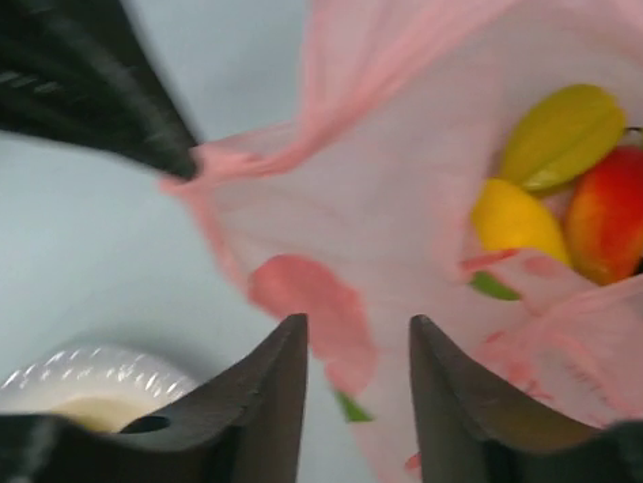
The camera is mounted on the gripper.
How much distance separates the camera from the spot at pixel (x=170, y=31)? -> 0.472 m
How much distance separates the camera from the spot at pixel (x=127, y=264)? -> 0.414 m
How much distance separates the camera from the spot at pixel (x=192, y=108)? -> 0.447 m
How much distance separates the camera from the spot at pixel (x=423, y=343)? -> 0.122 m
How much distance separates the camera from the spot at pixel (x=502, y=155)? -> 0.353 m
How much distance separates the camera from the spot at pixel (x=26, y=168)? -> 0.449 m
